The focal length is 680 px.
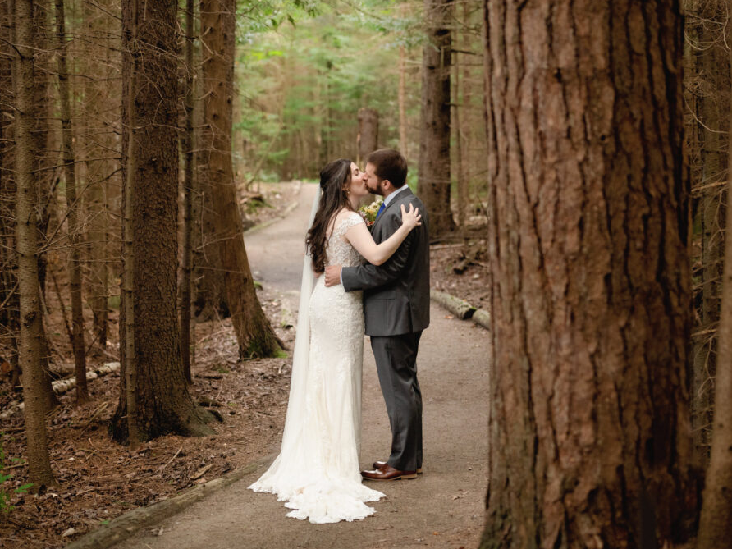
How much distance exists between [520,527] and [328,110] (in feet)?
148

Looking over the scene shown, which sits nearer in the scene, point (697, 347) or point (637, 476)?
point (637, 476)

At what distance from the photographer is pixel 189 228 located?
7928mm

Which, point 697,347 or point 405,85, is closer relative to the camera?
point 697,347

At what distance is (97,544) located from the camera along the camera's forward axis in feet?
14.4

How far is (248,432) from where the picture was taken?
7.11 metres

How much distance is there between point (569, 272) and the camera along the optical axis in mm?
2677

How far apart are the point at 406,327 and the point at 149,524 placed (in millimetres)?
2343

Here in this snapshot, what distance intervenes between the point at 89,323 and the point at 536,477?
11151mm

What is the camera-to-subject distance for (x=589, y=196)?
263 cm

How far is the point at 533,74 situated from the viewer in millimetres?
2685

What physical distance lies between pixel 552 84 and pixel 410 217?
267cm

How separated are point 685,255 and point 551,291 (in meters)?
0.60

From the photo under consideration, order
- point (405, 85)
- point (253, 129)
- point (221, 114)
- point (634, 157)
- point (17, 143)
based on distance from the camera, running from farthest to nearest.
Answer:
point (253, 129) → point (405, 85) → point (221, 114) → point (17, 143) → point (634, 157)

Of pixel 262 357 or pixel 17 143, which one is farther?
pixel 262 357

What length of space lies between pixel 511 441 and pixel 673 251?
104cm

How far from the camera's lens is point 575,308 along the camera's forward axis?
2.68 m

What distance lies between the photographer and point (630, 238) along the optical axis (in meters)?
2.66

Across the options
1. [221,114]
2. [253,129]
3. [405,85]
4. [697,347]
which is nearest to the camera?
[697,347]

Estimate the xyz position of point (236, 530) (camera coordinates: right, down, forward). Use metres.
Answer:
(-0.89, 1.76, 4.66)

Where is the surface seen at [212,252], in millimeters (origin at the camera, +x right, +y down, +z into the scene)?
(-2572, -370, 11380)

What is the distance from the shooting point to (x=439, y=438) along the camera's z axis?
21.9ft

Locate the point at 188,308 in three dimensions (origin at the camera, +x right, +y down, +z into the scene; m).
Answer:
(-2.09, 0.41, 8.03)
